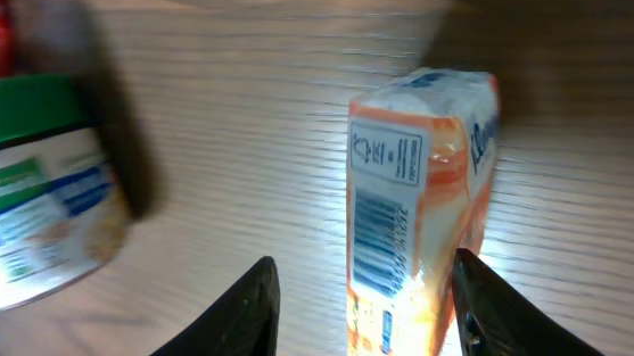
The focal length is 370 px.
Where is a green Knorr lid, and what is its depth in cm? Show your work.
Position in the image: (38, 106)
Edge pixels: (28, 75), (42, 131)
Apparent size = sqrt((42 - 28)^2 + (131 - 75)^2) = 58 px
Actual size ≈ 2.4 cm
Depth = focal length * actual size / apparent size = 370 * 2.4 / 58 = 15.3 cm
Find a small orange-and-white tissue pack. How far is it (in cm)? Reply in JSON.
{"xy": [422, 122], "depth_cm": 7.5}
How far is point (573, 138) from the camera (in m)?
0.110
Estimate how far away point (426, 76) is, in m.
0.105
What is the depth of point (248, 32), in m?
0.135
